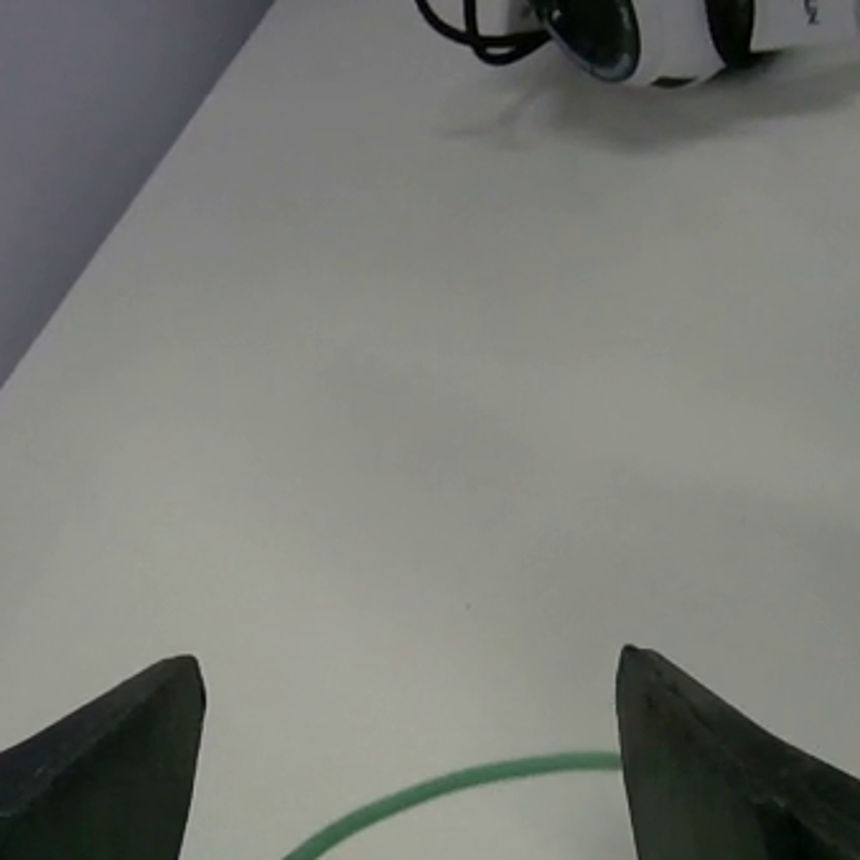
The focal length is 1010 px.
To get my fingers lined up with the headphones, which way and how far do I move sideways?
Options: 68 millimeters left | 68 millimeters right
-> 68 millimeters right
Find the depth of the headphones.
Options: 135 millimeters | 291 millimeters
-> 291 millimeters
